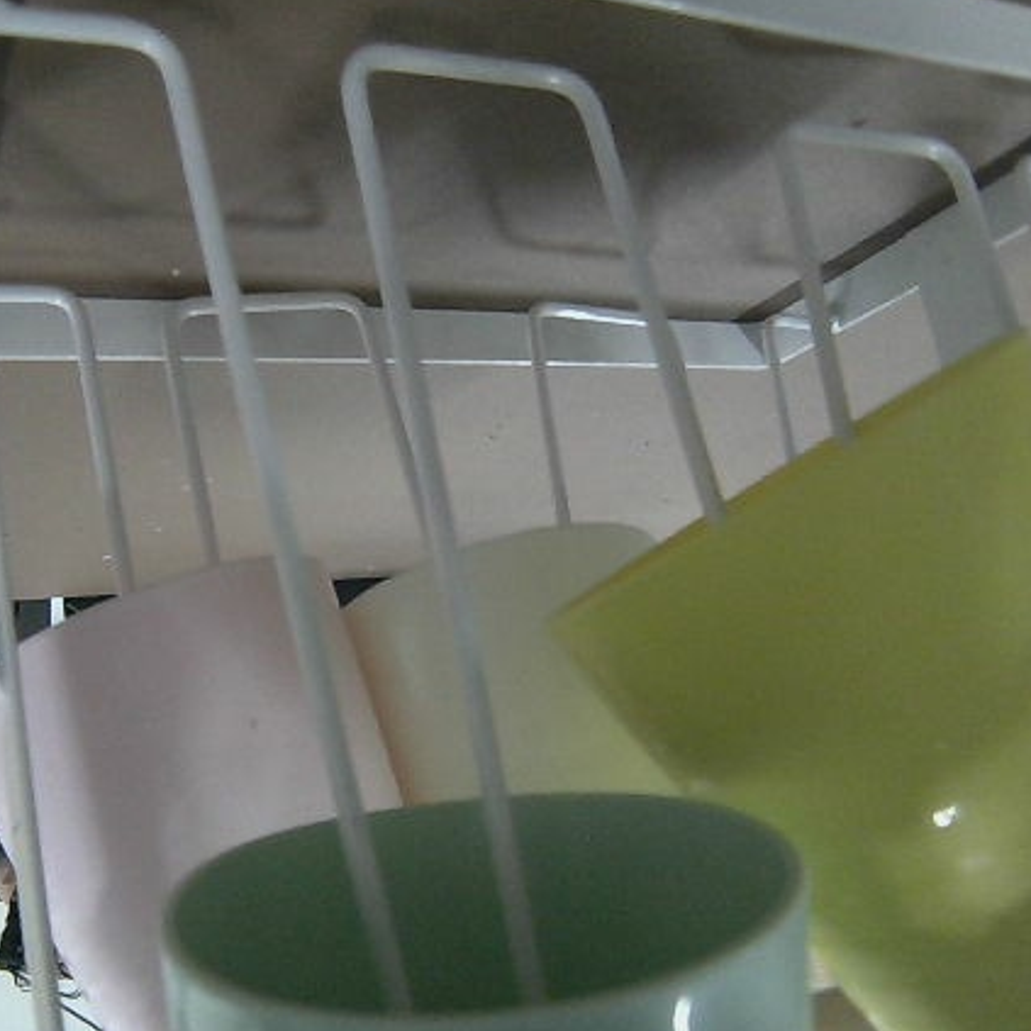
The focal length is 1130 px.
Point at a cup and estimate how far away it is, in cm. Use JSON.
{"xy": [671, 1027], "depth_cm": 10.4}
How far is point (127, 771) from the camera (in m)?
0.17
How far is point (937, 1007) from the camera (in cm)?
14.4
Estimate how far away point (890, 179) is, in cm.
24.8
